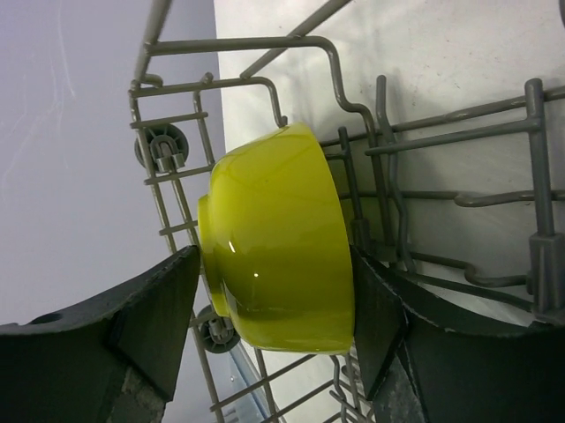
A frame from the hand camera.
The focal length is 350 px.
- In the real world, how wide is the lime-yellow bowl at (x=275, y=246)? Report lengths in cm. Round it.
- Probably around 5 cm.
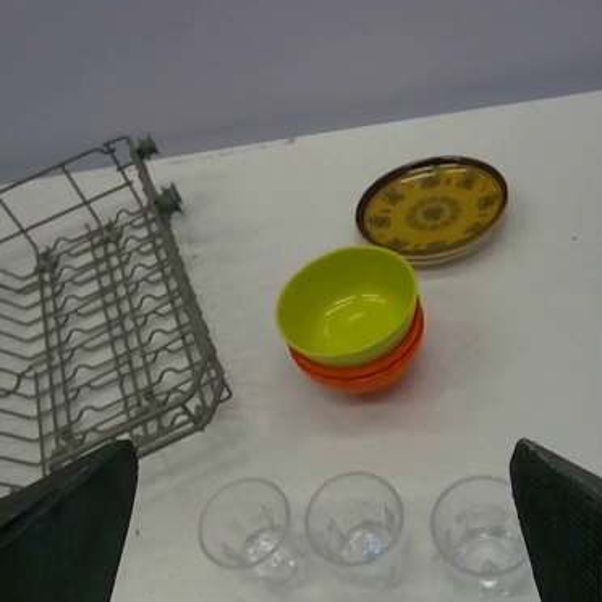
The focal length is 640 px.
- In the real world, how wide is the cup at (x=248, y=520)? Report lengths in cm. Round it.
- Probably around 7 cm.
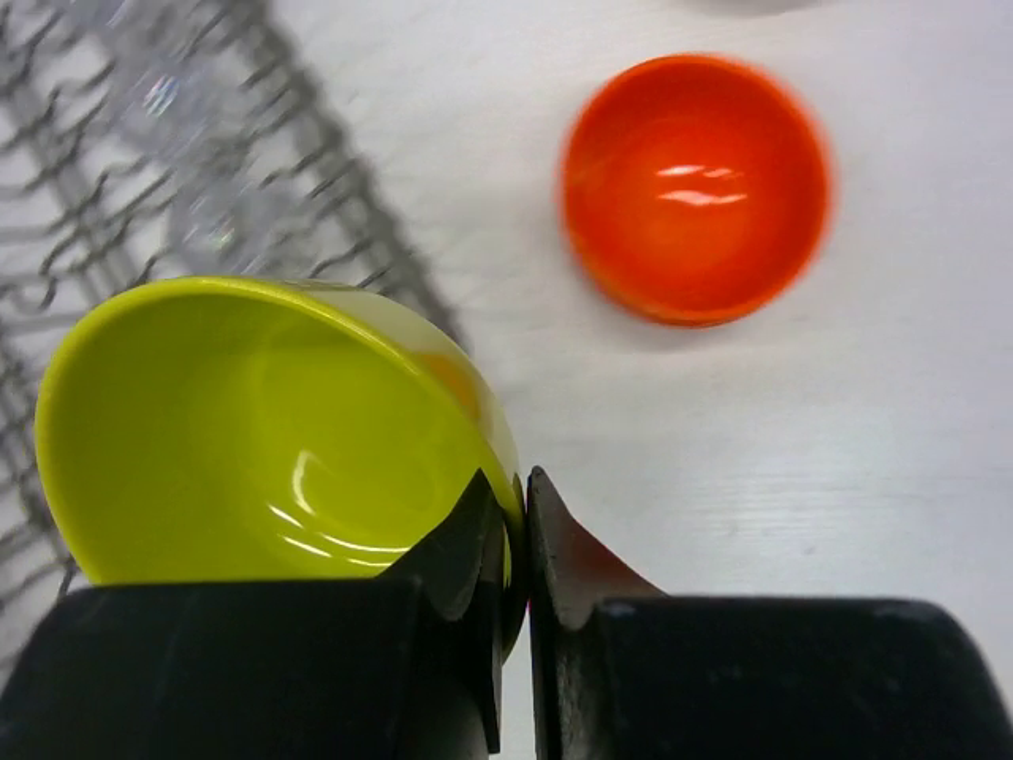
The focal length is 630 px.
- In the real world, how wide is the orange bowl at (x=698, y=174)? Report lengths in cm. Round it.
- Probably around 11 cm.
